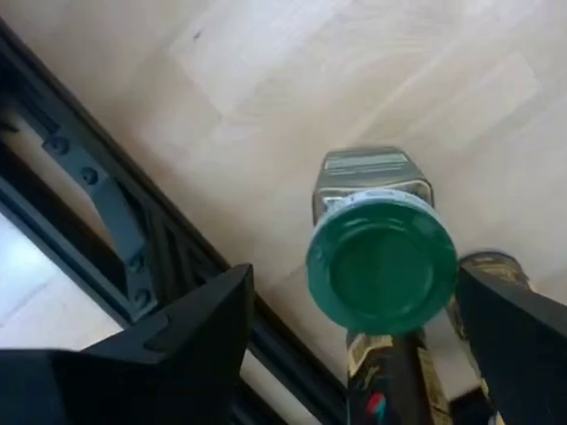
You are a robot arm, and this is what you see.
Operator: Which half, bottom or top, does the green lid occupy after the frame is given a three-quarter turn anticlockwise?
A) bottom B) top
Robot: A
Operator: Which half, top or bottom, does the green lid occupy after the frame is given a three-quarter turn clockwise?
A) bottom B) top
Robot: B
